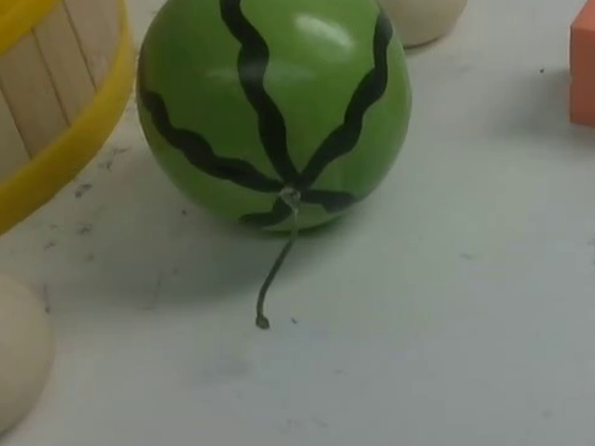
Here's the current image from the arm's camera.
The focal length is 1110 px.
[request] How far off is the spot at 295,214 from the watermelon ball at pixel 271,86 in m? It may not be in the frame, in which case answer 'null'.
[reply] 0.039 m
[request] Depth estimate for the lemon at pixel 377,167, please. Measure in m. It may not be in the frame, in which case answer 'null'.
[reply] null
